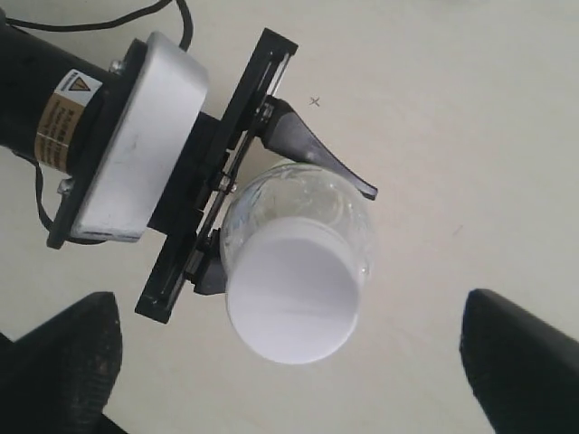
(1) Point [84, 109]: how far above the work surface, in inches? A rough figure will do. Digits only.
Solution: 7
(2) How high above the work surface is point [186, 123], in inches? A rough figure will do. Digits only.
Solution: 8
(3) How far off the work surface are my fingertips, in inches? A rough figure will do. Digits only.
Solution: 9
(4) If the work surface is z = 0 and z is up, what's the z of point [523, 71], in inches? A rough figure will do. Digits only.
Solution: 0
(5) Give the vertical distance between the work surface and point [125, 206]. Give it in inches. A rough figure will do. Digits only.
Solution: 8
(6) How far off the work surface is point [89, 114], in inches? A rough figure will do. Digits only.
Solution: 7
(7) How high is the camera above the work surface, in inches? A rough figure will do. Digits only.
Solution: 14
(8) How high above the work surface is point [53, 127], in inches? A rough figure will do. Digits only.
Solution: 7
